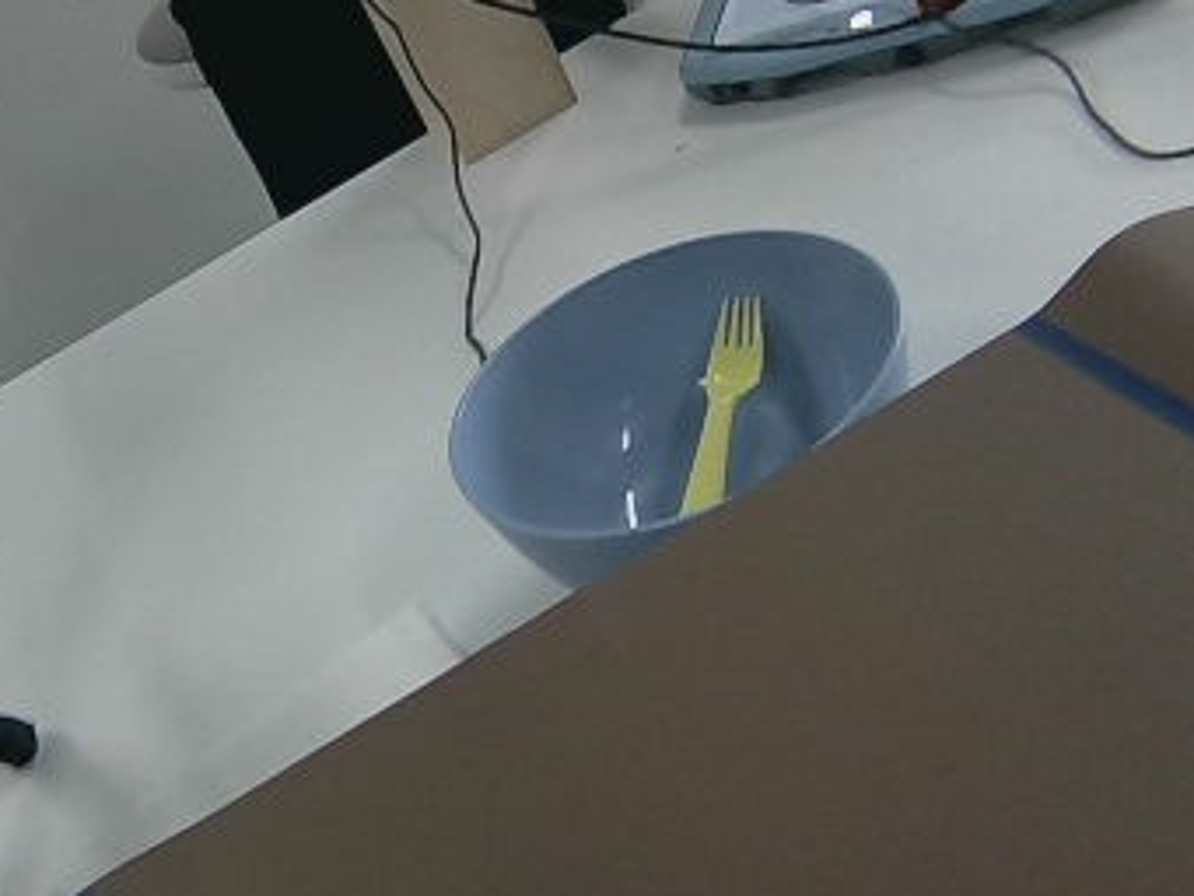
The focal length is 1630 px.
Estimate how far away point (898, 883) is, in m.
0.431
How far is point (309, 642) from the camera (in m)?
0.793
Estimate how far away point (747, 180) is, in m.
0.954
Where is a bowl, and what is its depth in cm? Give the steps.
Location: (575, 432)
Opposite edges: (473, 502), (875, 261)
Apparent size = √((875 - 473)² + (502 - 261)²) = 469 px
Physical size ≈ 19.1 cm
Distance = focal length · physical size / apparent size = 1630 · 19.1 / 469 = 66.4 cm
